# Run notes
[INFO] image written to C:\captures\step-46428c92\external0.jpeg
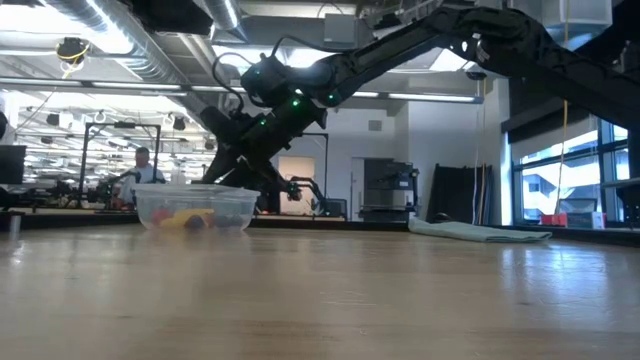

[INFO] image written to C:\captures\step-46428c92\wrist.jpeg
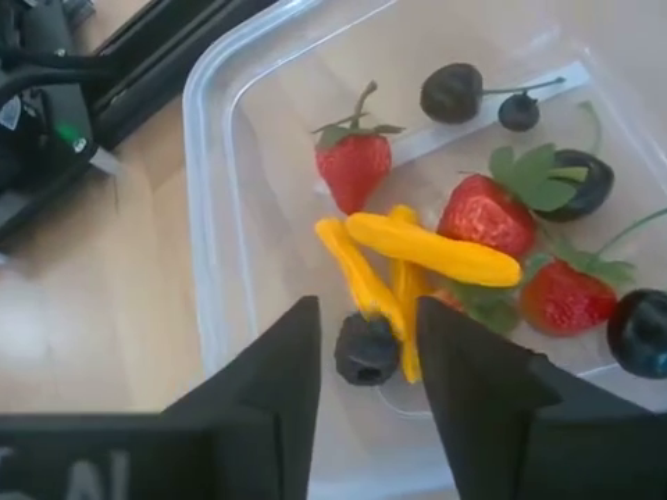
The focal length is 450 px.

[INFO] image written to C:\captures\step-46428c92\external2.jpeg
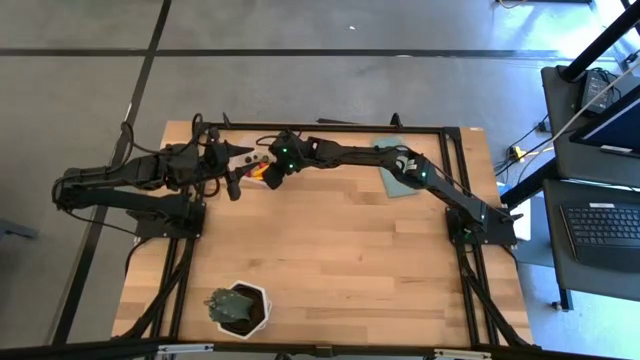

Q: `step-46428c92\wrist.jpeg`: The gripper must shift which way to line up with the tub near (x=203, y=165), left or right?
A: left
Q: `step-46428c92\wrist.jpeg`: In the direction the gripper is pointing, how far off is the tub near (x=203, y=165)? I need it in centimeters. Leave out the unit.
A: 6.1
